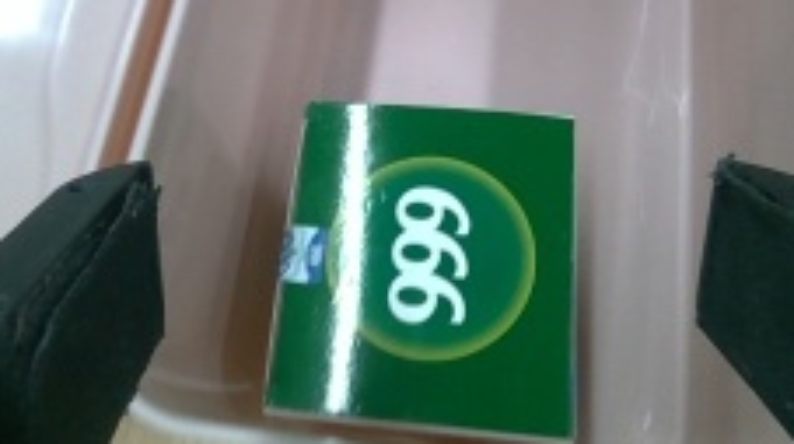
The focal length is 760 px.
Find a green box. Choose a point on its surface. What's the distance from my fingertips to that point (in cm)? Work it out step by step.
Where the fingertips would meet: at (418, 215), depth ≈ 11.4 cm
Green box: at (421, 337), depth ≈ 18.4 cm
Ahead = object depth − fingertip depth = 18.4 − 11.4 = 7.0 cm
Right of the fingertips ≈ 0.7 cm
Down from the fingertips ≈ 3.4 cm
Total distance = √(ahead² + right² + down²) = √(7.0² + 0.7² + 3.4²) = 7.8 cm
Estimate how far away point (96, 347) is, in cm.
7.8
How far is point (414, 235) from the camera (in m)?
0.193
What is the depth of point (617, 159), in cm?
27.6
